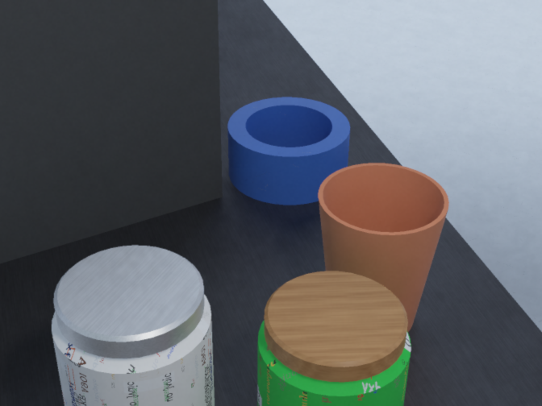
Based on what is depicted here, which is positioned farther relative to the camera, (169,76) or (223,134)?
(223,134)

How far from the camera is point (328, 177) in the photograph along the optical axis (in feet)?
1.971

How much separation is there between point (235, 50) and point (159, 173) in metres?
0.339

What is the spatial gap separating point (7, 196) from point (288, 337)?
0.932 feet

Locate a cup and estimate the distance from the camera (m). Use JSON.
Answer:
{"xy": [383, 210], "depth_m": 0.630}

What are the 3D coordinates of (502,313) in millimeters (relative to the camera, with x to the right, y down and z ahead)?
(167, 80, 643)

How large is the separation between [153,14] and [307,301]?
26.2 centimetres

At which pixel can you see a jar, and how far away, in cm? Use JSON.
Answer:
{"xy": [333, 343], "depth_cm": 47.5}

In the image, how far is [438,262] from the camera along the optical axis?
0.692 m

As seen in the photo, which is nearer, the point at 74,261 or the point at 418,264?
the point at 418,264

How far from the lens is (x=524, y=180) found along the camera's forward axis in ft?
7.025

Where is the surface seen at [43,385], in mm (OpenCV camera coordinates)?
(-149, 120, 578)

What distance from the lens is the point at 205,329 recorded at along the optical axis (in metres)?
0.456

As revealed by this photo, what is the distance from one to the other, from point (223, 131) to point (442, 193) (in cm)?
32.4

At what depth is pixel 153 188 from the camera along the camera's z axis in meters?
0.723

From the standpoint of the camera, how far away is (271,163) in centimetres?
73.5

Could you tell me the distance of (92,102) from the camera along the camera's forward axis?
0.655 m

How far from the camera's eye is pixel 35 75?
2.040 feet

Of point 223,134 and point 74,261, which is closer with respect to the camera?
point 74,261
